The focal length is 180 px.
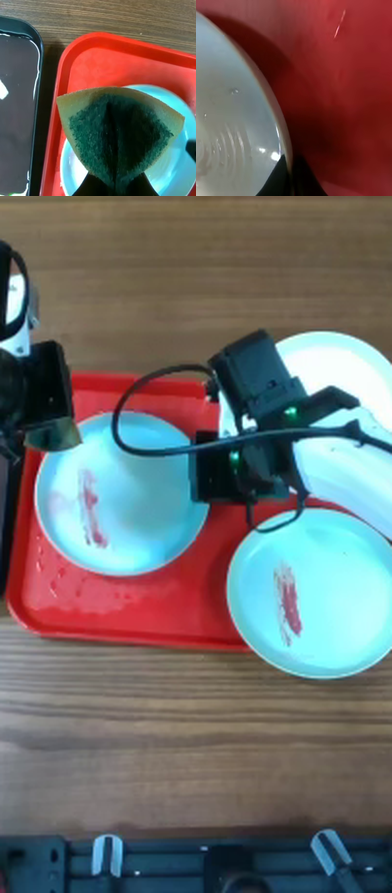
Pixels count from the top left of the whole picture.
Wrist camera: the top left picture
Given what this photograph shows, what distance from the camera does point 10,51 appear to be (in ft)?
0.650

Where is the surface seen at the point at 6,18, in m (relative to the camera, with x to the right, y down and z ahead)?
(-0.081, -0.071, 0.167)

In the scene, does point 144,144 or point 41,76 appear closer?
point 144,144

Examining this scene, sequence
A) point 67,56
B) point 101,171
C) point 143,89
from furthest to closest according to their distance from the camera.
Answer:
point 143,89 > point 67,56 > point 101,171

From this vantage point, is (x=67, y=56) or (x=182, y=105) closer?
(x=67, y=56)

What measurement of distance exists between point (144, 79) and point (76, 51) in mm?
91

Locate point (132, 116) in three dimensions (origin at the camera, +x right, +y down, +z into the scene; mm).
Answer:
(14, 8, 73)

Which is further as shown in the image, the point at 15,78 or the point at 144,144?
the point at 15,78

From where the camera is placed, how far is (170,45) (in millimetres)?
227

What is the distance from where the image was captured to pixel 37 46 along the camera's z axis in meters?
0.199

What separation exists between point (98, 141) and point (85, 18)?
7.03 inches

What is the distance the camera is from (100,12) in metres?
0.211

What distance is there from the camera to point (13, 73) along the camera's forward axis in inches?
7.90

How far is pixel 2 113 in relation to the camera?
0.203 meters

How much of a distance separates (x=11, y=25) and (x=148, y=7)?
0.158 metres

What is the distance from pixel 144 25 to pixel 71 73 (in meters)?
0.110

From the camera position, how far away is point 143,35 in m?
0.221

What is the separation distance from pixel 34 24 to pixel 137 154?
0.191 m

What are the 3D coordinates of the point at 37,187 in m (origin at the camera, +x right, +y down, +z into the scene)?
(-0.071, 0.107, 0.220)

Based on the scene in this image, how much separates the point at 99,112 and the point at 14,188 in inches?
7.69

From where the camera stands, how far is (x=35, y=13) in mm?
202

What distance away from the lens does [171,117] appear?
71mm

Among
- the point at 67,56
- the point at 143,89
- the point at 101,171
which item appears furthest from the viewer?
the point at 143,89
